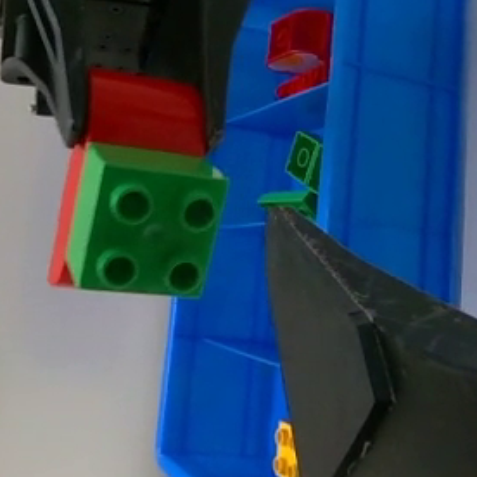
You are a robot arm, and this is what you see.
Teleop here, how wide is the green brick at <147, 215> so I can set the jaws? Side to side, the width of the green brick at <147, 215> is about 3.4 centimetres.
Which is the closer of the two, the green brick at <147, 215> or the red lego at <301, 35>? From the camera's viewpoint, the closer of the green brick at <147, 215> and the red lego at <301, 35> is the green brick.
